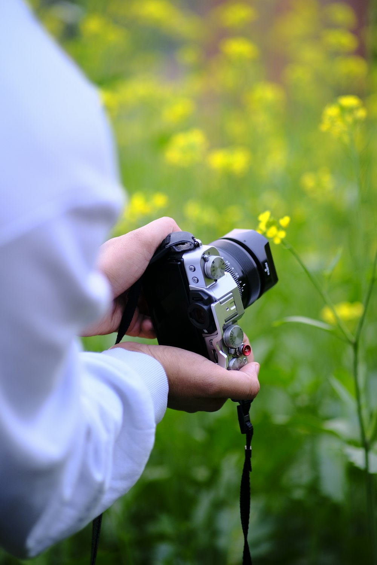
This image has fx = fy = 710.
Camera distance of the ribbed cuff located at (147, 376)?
557 mm
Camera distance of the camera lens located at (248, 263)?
670 mm
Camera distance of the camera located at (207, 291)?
613 mm
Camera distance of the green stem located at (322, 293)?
700 mm
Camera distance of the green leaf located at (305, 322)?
673 mm
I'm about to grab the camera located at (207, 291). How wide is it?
119 mm
